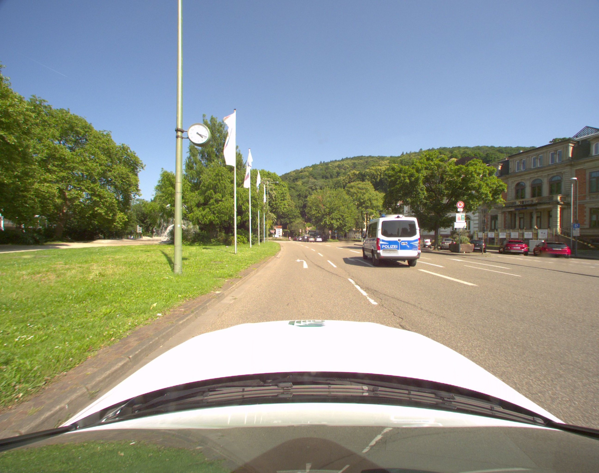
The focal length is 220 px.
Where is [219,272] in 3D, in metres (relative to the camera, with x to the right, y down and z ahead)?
(-2.96, 1.30, 7.87)

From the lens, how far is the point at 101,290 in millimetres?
4976

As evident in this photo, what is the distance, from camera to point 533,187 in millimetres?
34702

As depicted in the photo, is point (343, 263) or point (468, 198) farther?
point (468, 198)

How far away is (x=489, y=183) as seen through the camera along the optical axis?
20029 millimetres

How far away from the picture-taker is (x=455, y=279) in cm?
743

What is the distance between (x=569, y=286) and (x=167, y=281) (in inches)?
476

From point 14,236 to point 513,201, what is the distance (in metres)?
61.4

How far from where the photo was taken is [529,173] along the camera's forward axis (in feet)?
102

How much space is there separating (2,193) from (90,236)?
1799 inches

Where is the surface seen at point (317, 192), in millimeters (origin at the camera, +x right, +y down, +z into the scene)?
(3654, -11544, 61161)

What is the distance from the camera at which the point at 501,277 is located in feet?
26.7

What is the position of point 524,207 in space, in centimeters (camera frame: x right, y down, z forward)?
(2953, -360, 2990)

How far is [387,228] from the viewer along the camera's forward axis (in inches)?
414

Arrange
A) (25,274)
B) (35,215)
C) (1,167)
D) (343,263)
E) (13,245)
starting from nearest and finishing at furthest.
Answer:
(25,274), (343,263), (1,167), (35,215), (13,245)

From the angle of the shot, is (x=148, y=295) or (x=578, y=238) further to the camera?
(x=578, y=238)

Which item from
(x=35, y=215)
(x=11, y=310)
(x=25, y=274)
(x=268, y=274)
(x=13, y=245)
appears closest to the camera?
(x=11, y=310)

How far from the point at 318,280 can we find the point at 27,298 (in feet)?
21.7

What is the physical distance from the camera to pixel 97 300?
4457 mm

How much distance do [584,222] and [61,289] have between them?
1740 inches

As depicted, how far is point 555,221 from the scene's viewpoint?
2701 centimetres

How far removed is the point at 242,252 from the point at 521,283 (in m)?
15.4

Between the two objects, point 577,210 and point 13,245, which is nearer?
point 13,245
